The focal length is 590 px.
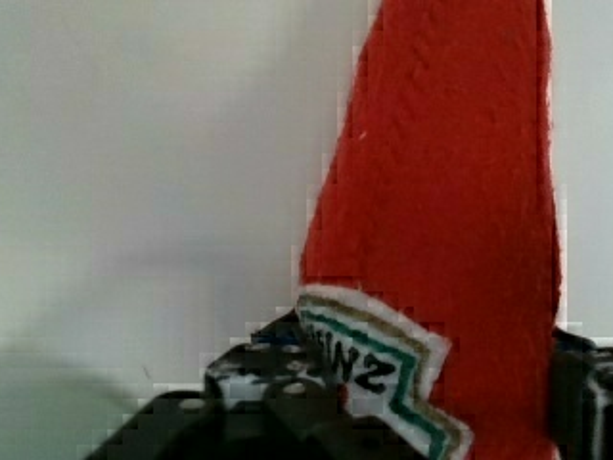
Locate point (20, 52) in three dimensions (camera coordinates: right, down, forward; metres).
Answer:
(-0.082, -0.051, 0.168)

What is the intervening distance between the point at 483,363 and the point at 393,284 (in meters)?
0.026

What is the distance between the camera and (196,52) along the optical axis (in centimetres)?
17.3

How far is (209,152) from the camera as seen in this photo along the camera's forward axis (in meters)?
0.170

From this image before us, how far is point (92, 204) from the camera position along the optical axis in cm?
16.6

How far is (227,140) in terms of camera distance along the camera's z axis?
0.171 meters

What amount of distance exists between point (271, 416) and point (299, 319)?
0.044 metres

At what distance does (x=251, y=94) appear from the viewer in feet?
0.569

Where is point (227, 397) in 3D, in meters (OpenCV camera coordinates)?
(-0.015, 0.031, 0.109)

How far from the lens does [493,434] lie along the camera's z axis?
0.129m

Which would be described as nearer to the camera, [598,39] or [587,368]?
[587,368]

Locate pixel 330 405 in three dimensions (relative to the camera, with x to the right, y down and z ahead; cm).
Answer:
(0.4, 3.0, 10.2)

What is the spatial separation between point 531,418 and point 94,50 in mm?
149

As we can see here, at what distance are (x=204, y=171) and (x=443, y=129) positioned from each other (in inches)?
2.71

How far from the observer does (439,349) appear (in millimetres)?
130

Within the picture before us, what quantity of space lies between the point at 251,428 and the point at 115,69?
0.375 ft

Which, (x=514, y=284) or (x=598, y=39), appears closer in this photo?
(x=514, y=284)

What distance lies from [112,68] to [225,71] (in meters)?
0.032

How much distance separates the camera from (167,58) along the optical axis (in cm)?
17.2

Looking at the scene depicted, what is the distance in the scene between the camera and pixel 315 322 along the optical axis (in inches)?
5.33
